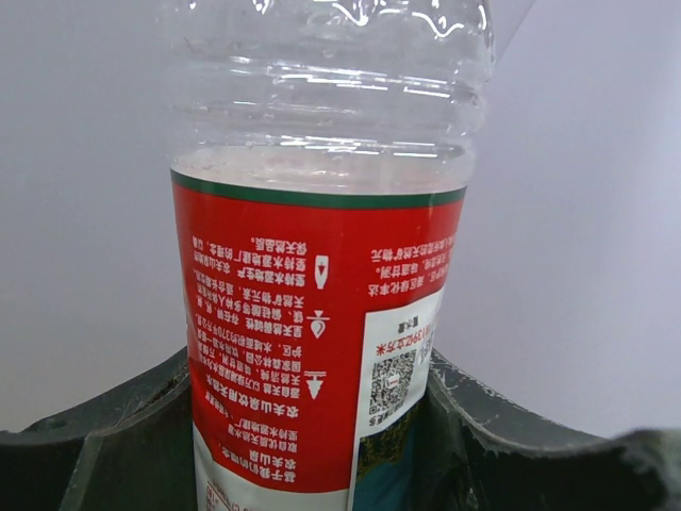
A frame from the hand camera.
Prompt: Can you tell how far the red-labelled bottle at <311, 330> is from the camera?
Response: about 7.6 centimeters

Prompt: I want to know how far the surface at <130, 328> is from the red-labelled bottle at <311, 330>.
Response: about 44.5 centimeters

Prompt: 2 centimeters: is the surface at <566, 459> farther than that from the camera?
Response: yes

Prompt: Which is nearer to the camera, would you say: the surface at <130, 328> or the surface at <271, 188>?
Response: the surface at <271, 188>

